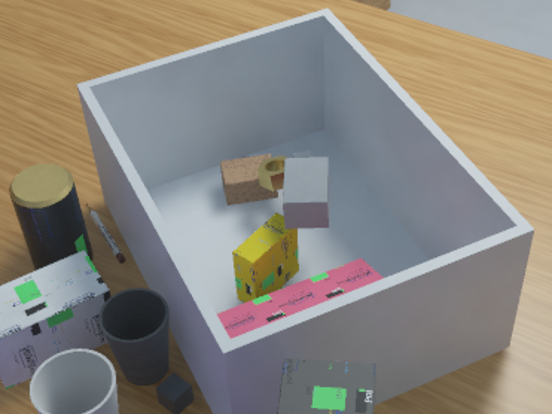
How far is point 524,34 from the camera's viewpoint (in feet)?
8.23

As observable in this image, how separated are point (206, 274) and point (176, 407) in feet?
0.59

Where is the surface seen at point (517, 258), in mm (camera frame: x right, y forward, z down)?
(218, 875, 46)

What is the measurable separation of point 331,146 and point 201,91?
0.19 m

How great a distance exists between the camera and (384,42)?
4.466 ft

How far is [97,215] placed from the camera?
1.13 metres

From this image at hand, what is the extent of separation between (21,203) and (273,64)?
13.05 inches

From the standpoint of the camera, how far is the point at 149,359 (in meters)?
0.93

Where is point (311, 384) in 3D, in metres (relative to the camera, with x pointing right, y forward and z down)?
(0.026, 0.709, 0.131)

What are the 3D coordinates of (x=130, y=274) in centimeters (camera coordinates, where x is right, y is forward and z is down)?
(-16.1, 106.9, 7.5)

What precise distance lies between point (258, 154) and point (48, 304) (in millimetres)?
361

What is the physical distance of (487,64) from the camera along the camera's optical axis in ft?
4.31

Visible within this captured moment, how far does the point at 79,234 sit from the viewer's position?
1.04m

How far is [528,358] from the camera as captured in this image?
96.4 centimetres

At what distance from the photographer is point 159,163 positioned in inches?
45.04

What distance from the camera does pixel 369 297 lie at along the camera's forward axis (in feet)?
2.67
